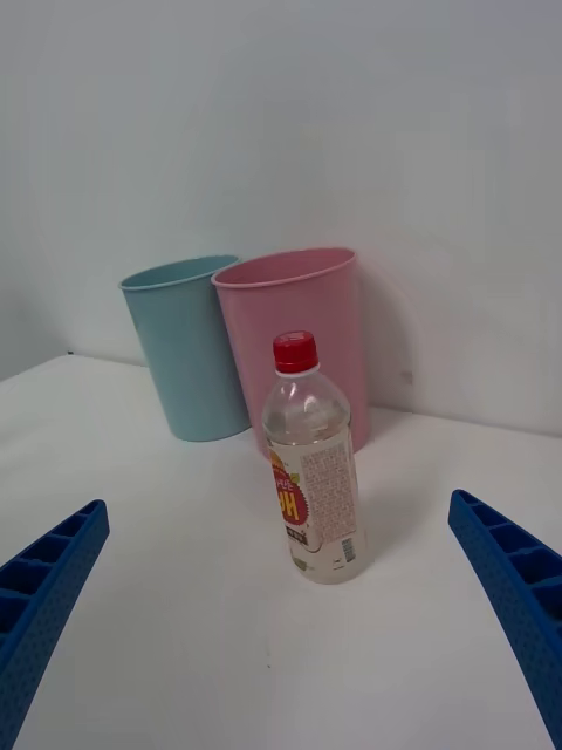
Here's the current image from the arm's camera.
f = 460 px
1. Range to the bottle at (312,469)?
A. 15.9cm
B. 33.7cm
B
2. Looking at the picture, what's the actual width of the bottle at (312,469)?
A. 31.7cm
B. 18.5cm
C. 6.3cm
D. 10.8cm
C
